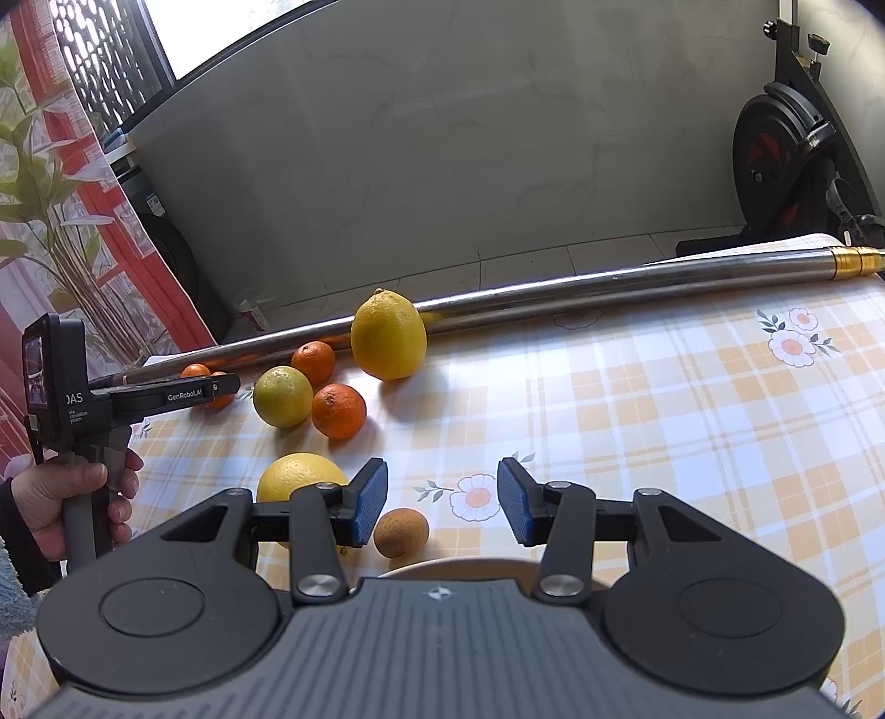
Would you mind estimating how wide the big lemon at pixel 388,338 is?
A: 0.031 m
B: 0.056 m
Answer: B
